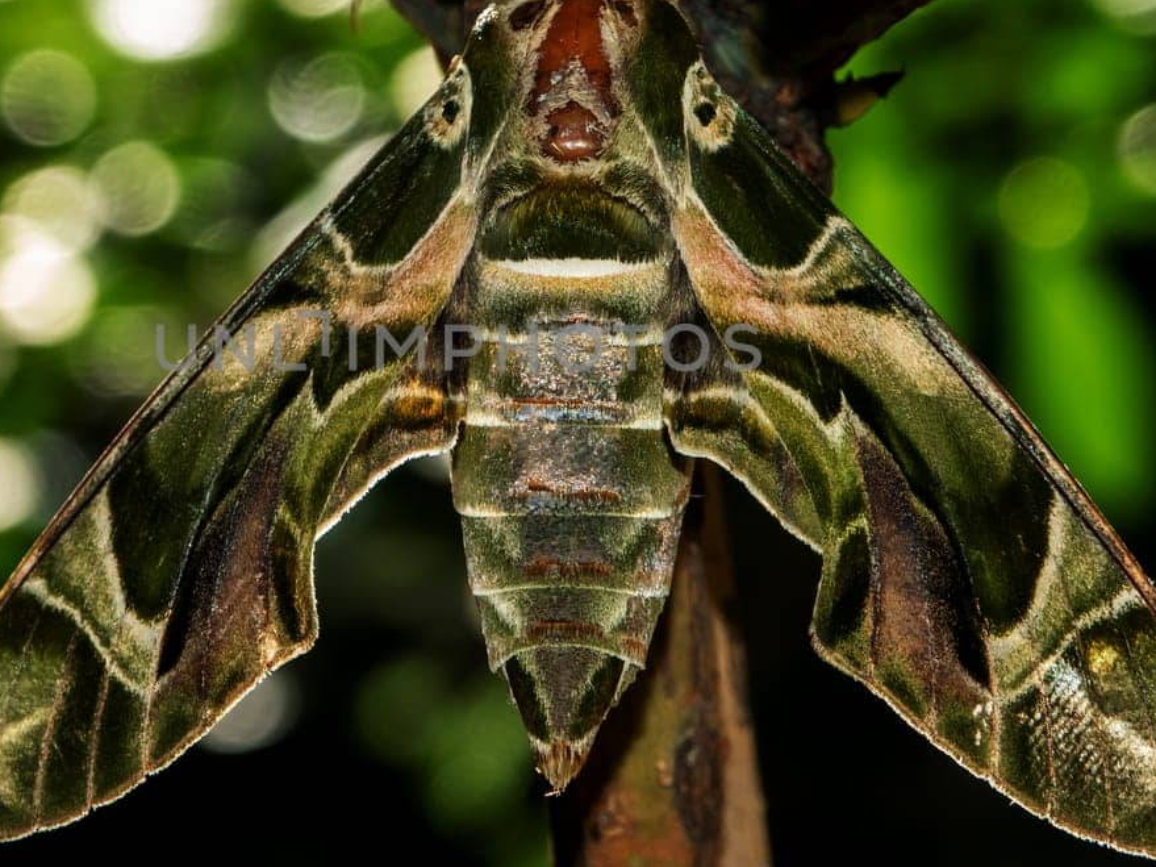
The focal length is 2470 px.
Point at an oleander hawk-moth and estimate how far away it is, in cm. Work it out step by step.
Position in the image: (575, 463)
Edges: (112, 453), (1101, 516)
Size in pixels = √((1101 - 112)² + (516 - 453)²) = 991 px
True size ≈ 5.5 cm
Distance from the camera = focal length · true size / size in pixels = 2470 · 5.5 / 991 = 13.7 cm
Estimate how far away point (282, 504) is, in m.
0.140
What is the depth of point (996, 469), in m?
0.134
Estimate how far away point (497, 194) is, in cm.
14.4
